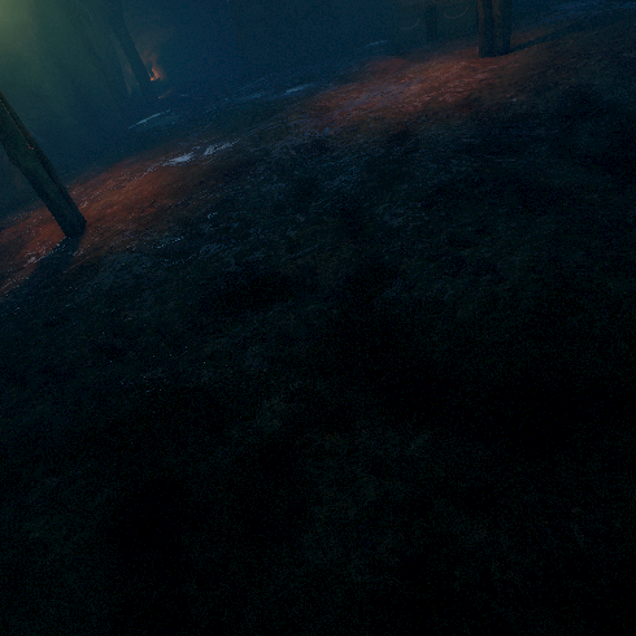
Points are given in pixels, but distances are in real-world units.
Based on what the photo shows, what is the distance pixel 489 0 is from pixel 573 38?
1677 mm

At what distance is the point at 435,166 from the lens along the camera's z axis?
5.25 meters

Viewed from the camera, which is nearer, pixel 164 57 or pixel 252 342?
pixel 252 342

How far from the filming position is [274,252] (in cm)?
476

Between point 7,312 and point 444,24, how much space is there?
12139mm

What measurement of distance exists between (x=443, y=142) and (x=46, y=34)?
585 inches

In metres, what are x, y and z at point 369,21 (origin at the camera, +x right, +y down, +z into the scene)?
(1.66, -9.78, 14.63)

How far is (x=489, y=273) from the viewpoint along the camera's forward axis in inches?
135

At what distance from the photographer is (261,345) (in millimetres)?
3436

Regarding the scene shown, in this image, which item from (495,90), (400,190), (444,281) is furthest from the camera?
(495,90)

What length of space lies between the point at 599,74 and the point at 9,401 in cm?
841

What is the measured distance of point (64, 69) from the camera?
1445 cm

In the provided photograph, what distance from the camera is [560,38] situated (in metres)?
8.50

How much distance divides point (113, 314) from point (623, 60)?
25.6 ft

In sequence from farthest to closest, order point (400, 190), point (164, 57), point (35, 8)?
1. point (164, 57)
2. point (35, 8)
3. point (400, 190)

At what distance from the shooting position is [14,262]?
22.9 ft

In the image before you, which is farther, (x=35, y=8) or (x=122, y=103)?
(x=122, y=103)

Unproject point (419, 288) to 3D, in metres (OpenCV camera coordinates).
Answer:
(0.83, -0.23, 3.50)

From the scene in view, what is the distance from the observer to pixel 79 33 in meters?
14.1

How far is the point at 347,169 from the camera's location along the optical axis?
6.09 meters

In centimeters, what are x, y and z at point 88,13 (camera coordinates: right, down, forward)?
(-818, -1079, 1511)

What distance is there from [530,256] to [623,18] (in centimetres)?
794

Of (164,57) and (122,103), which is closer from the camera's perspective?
(122,103)
